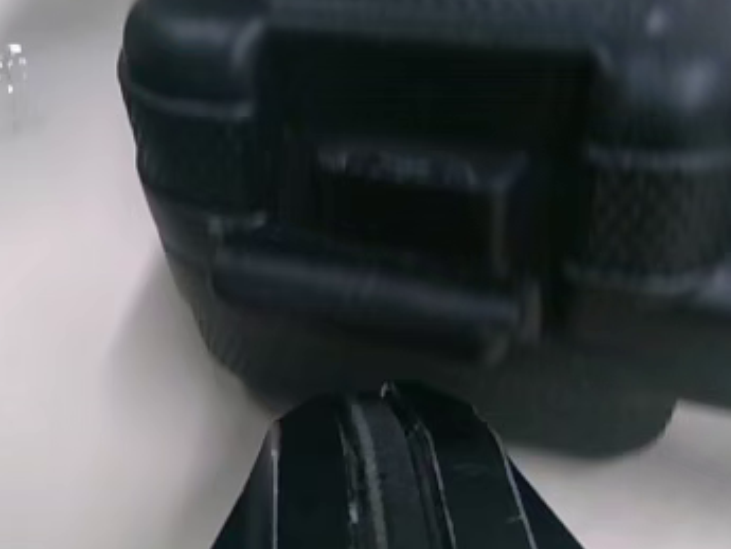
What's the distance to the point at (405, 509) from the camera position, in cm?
6.4 cm
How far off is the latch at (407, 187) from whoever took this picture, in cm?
7.4 cm
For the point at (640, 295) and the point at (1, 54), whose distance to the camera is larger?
the point at (1, 54)
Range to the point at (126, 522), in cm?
9.9 cm
